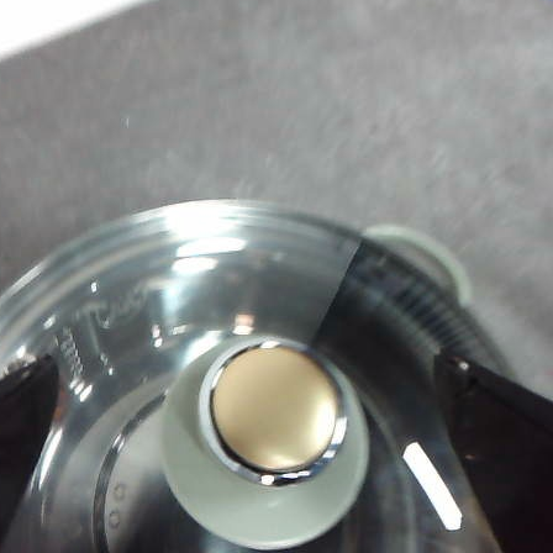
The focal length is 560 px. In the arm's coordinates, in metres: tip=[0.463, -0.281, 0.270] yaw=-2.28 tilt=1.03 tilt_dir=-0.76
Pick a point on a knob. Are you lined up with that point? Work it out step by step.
Knob: at (268, 436)
Spot straight below the gripper: (235, 441)
Gap right in the picture ≈ 0.009 m
Gap up in the picture ≈ 0.001 m
Picture right, in the arm's axes = (cos(yaw), sin(yaw)) = (cos(-2.28), sin(-2.28)) = (-0.651, -0.759)
Picture up, in the arm's axes = (-sin(yaw), cos(yaw)) = (0.759, -0.651)
Move = gap right · picture right + gap up · picture up = 0.009 · (-0.651, -0.759) + 0.001 · (0.759, -0.651) = (-0.005, -0.007) m
Goal = tip + move = (0.463, -0.281) + (-0.005, -0.007) = (0.458, -0.288) m
Distance to move = √((-0.005)² + (-0.007)²) = 0.009 m
Lined up (within 0.02 m)? 0.009 < 0.02, so yes
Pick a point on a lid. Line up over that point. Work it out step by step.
Lid: at (151, 294)
Spot straight below the gripper: (235, 441)
Gap right in the picture ≈ -0.040 m
Gap up in the picture ≈ 0.095 m
Picture right, in the arm's axes = (cos(yaw), sin(yaw)) = (cos(-2.28), sin(-2.28)) = (-0.651, -0.759)
Picture up, in the arm's axes = (-sin(yaw), cos(yaw)) = (0.759, -0.651)
Move = gap right · picture right + gap up · picture up = -0.040 · (-0.651, -0.759) + 0.095 · (0.759, -0.651) = (0.098, -0.031) m
Goal = tip + move = (0.463, -0.281) + (0.098, -0.031) = (0.561, -0.312) m
Distance to move = √(0.098² + (-0.031)²) = 0.103 m
Lined up to begin with (within 0.02 m)? 0.103 ≥ 0.02, so no
